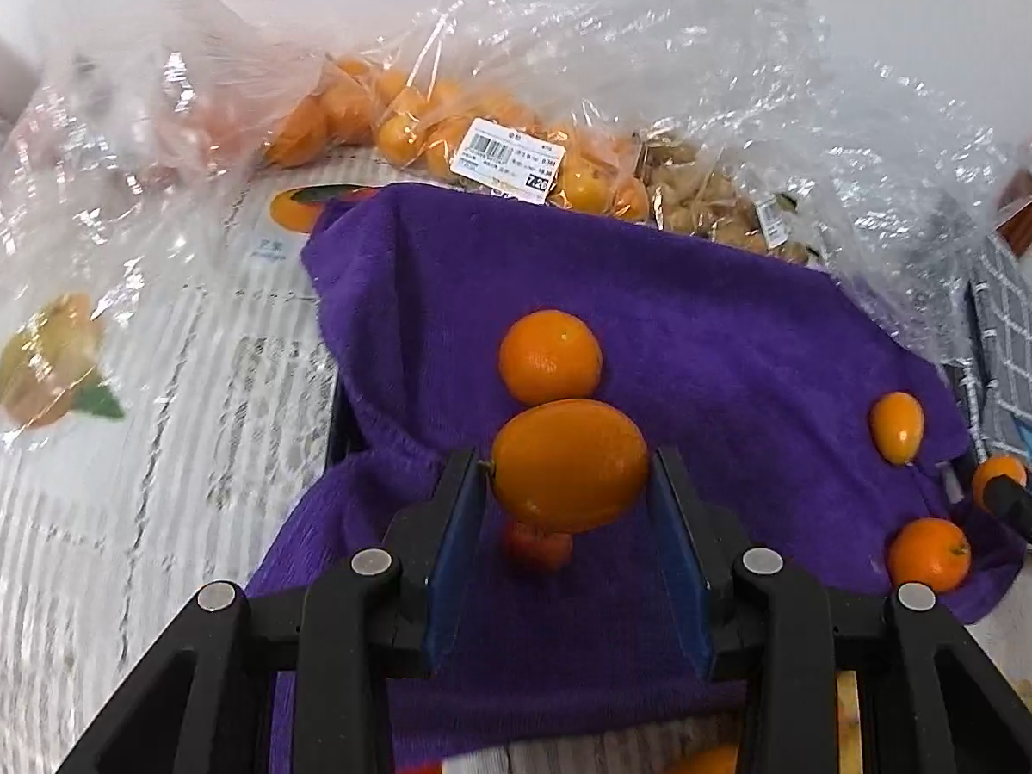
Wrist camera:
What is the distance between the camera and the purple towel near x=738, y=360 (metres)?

0.264 metres or so.

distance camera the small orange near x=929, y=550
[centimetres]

It's roughly 18.2 centimetres from the lens.

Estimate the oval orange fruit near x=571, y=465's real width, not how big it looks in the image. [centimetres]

I'd put it at 3.4 centimetres.

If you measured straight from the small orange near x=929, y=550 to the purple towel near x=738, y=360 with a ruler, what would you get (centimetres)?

Around 14.0 centimetres, point to point.

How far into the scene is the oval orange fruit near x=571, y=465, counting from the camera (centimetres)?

Roughly 10.8 centimetres from the viewpoint.

